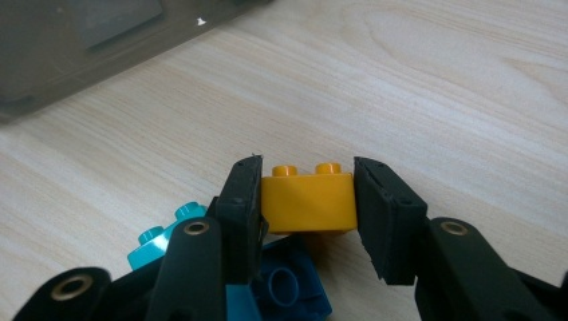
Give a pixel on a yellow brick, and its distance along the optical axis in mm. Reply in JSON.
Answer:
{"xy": [308, 203], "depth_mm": 91}

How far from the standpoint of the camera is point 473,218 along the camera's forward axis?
0.391 feet

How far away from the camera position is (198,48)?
6.23 inches

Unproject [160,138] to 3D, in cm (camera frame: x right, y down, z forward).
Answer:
(-6.2, -1.1, 14.6)

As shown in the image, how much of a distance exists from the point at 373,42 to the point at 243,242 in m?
0.124

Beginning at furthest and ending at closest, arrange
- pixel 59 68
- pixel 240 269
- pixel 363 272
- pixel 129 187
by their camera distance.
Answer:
pixel 59 68, pixel 129 187, pixel 363 272, pixel 240 269

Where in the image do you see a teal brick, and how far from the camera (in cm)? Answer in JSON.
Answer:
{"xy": [157, 237], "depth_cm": 8.2}

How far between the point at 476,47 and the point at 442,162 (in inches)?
2.45

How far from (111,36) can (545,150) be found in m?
0.224

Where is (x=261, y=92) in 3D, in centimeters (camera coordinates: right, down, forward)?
(-1.1, -3.4, 14.6)

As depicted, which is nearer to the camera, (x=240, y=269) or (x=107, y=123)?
(x=240, y=269)

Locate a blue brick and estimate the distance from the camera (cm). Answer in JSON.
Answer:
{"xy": [288, 286], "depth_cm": 10.6}

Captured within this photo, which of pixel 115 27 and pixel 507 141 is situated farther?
pixel 115 27

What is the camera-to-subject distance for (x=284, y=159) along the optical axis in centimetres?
13.5

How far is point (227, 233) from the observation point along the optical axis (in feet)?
0.234

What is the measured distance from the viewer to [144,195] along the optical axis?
13.8 centimetres

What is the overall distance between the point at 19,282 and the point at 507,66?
0.248 meters

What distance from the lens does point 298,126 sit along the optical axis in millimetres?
139

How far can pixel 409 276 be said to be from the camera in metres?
0.074

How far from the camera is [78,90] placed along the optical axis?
0.159 m
